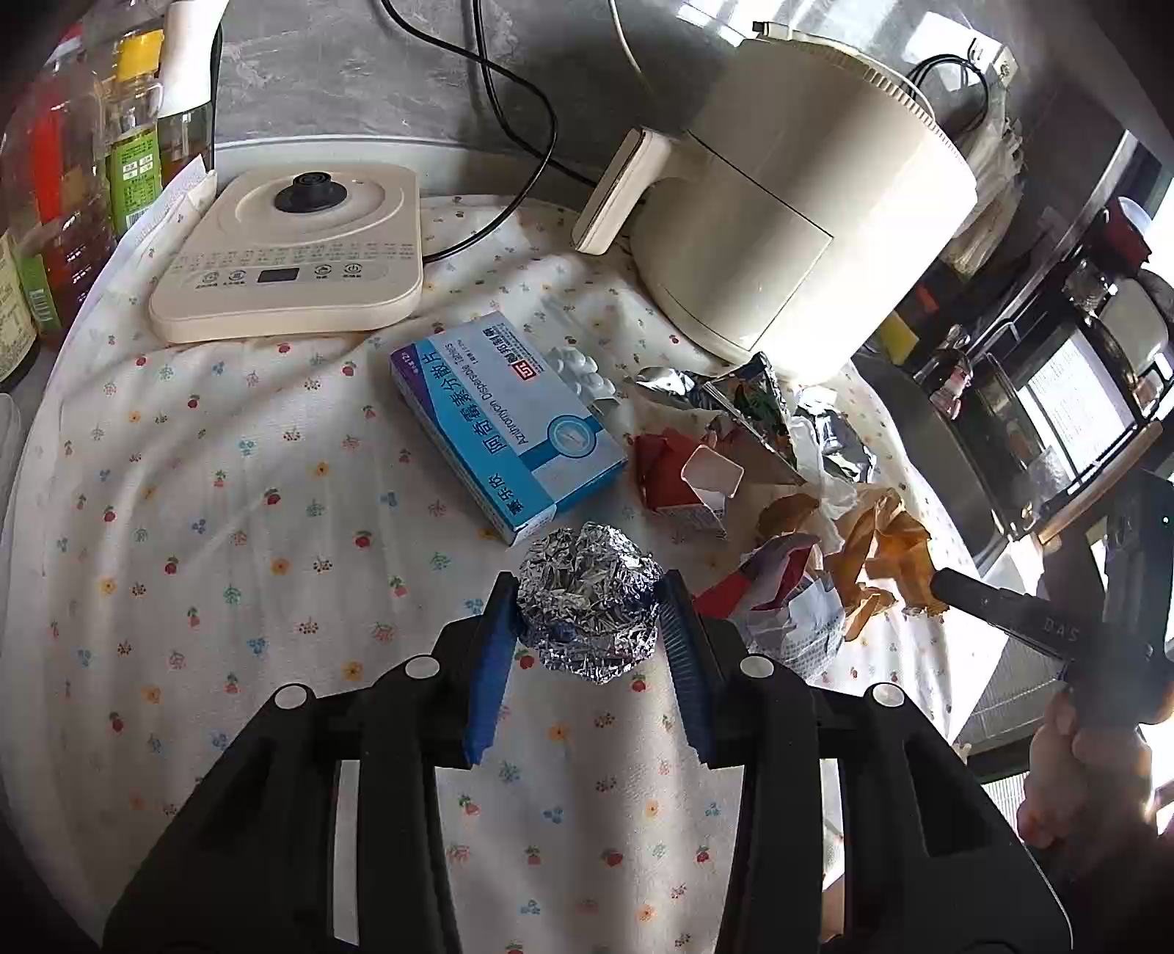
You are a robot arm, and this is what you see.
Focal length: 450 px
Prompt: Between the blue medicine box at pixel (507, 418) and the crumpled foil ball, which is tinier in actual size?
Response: crumpled foil ball

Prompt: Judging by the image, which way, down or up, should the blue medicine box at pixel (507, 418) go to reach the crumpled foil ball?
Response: down

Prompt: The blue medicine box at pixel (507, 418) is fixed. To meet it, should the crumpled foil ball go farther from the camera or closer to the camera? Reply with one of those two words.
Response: farther

